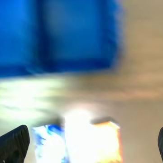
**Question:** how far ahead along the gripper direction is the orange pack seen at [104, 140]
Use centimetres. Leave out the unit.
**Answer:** 10.7

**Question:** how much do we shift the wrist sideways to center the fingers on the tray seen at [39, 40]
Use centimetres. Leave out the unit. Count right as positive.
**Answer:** -8.5

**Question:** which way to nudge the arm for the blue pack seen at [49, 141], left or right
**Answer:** left

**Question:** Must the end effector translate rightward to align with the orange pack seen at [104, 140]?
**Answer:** Yes

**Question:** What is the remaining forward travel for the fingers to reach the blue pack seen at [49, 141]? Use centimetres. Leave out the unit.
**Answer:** 9.3

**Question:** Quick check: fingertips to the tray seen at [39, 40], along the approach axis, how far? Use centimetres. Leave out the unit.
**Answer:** 16.1

